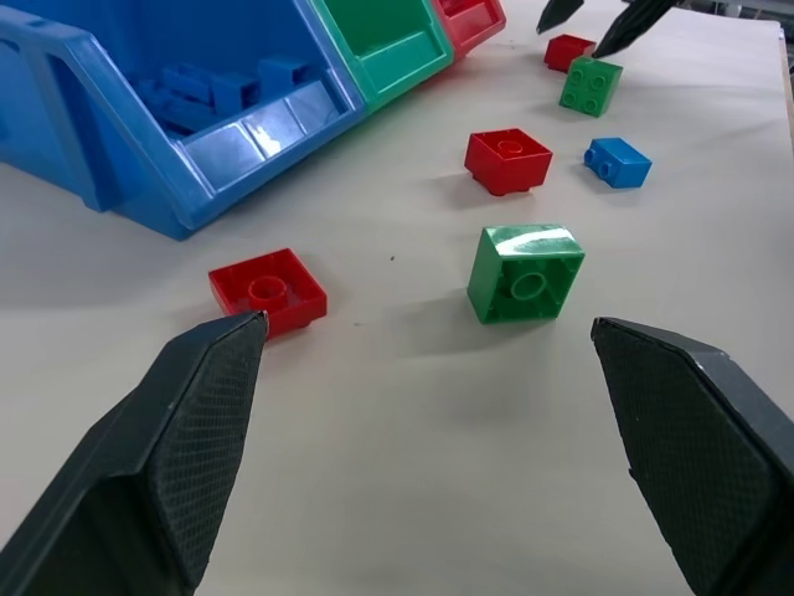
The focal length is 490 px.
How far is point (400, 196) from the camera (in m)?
0.249
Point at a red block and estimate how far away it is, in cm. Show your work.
Pixel: (274, 282)
Edge pixels: (222, 310), (316, 281)
Size in pixels = √((316 - 222)² + (310 - 281)²) = 98 px
Physical size ≈ 3.3 cm
Depth = focal length · physical size / size in pixels = 490 · 3.3 / 98 = 16.5 cm
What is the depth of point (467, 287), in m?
0.200
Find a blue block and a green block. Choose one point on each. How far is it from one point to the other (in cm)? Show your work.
Blue block: pixel (618, 164), depth ≈ 26.9 cm
Green block: pixel (525, 270), depth ≈ 17.0 cm
Gap in the image plane ≈ 10.1 cm
Depth gap = 26.9 - 17.0 = 9.9 cm
Straight-line distance = √(gap in the image plane² + depth gap²) = √(10.1² + 9.9²) = 14.1 cm
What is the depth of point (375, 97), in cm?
26.2
